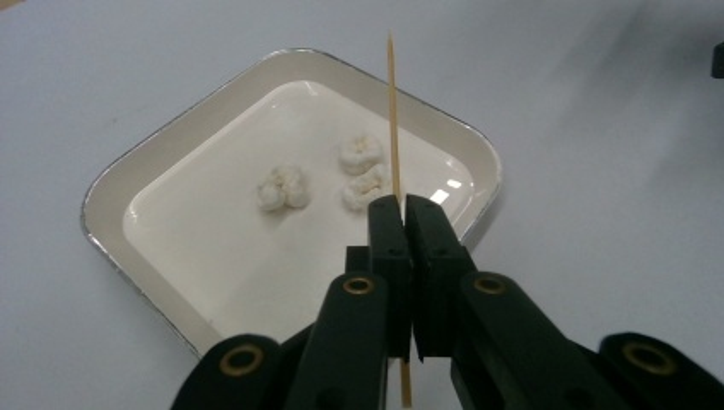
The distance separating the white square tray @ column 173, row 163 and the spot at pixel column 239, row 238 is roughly 6.1 cm.
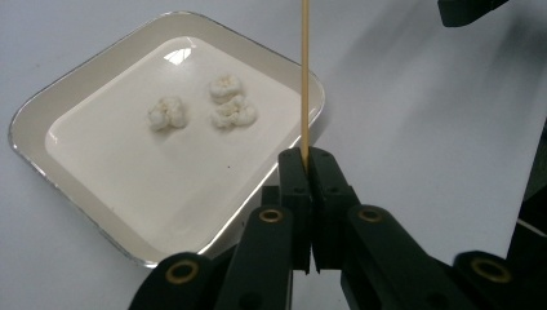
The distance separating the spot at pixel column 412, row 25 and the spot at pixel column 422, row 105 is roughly 9.1 cm.
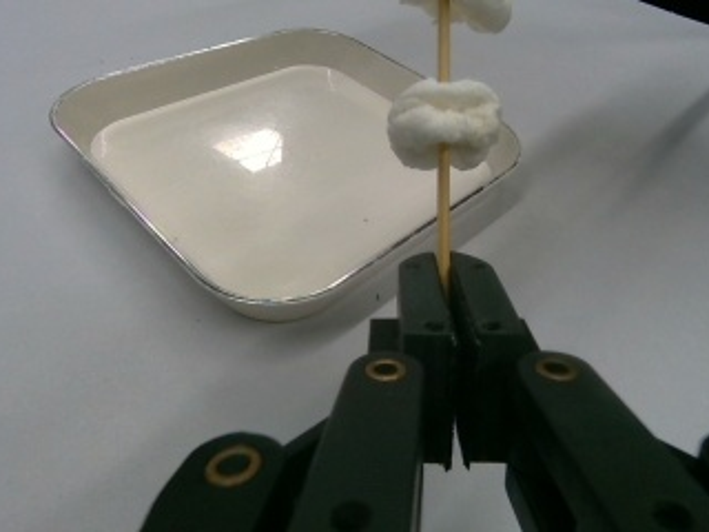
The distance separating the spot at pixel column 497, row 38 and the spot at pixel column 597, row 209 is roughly 18.1 cm.
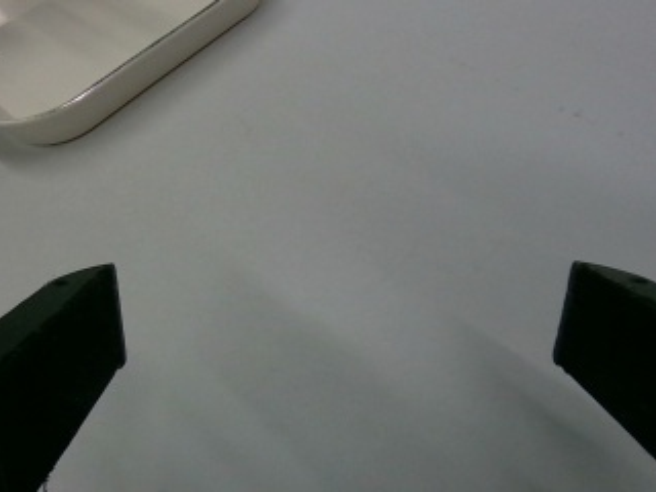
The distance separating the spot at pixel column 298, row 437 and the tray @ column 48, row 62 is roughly 19.8 cm.
